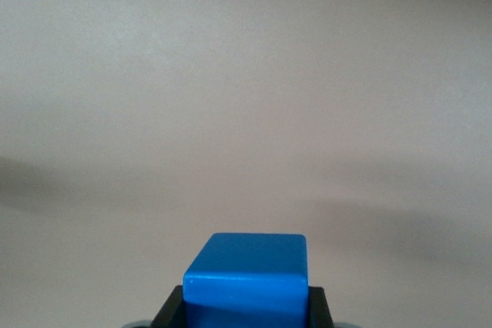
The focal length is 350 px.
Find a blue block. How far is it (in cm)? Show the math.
Location: (245, 285)
Endpoints: (186, 306), (306, 309)
Apparent size = sqrt((306 - 186)^2 + (309 - 306)^2) = 120 px
Real size ≈ 4.7 cm
Depth = focal length * real size / apparent size = 350 * 4.7 / 120 = 13.7 cm
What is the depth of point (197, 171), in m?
0.460
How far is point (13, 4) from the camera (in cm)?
41.8
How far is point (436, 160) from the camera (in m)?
0.444
